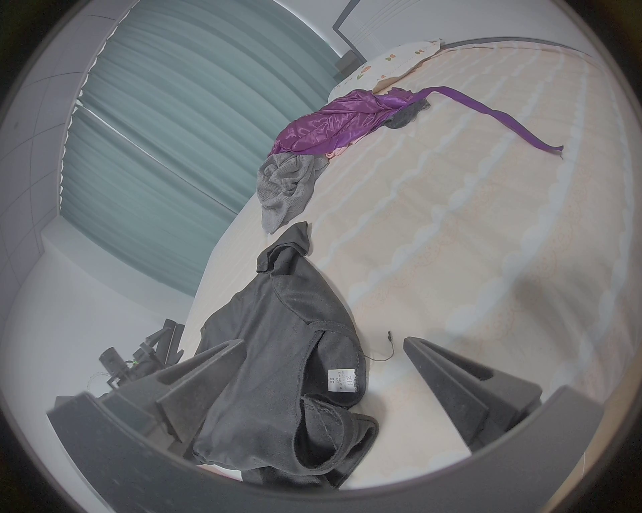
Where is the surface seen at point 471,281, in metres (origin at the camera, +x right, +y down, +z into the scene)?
(0.107, 0.017, 0.099)

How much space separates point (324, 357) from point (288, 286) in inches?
3.74

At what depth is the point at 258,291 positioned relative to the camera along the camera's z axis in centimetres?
29.8

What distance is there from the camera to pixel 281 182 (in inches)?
13.78

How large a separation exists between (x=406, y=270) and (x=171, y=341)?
273.4cm

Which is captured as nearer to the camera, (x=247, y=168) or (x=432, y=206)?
(x=432, y=206)

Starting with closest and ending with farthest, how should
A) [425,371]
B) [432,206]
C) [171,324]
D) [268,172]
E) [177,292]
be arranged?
[425,371] → [432,206] → [268,172] → [171,324] → [177,292]

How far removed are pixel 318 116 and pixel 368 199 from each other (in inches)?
12.81

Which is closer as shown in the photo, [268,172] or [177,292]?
[268,172]

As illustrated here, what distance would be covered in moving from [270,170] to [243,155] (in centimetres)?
127.2

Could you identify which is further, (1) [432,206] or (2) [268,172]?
(2) [268,172]

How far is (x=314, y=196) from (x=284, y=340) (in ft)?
0.93

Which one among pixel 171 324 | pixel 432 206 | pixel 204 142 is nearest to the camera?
pixel 432 206

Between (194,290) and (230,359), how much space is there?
9.110ft

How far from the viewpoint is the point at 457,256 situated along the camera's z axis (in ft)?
0.37

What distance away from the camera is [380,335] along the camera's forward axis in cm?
13.0

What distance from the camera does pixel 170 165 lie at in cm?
115.0

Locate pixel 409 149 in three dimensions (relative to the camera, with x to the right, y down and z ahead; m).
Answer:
(0.131, -0.160, 0.214)

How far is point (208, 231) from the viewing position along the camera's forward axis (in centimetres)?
166.8

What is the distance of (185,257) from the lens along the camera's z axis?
5.876ft

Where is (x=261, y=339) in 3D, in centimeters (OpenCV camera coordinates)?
(-8.5, 12.0, 23.0)

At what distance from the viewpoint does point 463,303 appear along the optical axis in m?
0.10

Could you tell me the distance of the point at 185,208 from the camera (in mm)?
1439
